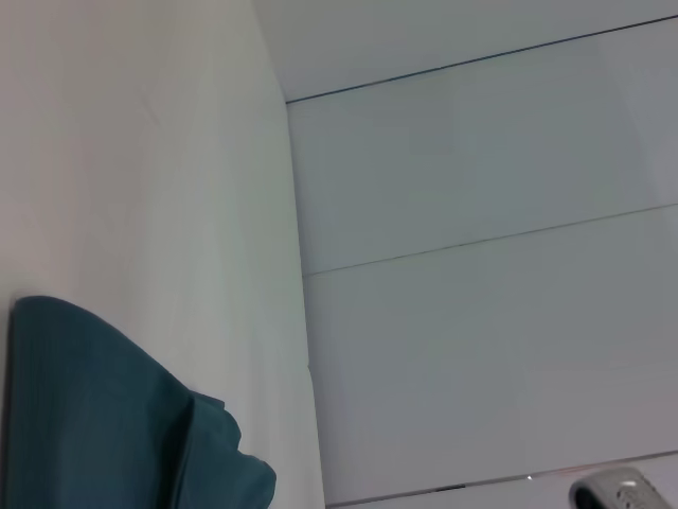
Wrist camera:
What depth would a depth sensor at the camera report for point (518, 378)? The camera is 97.8 cm from point (518, 378).
camera to point (427, 202) distance pls Close to 114.2 cm.
How much further from the lens than point (175, 257) is point (547, 164)? Close to 63.0 cm.
Quick one: depth of point (543, 55)? 123.2 cm, roughly.
Please report the distance between the lens and point (638, 215). It's roughly 105.9 cm from the lens.
what is distance of point (629, 252) to the camera 103.4 cm or so.
distance point (427, 202) and point (638, 215) I'd say 34.0 cm.
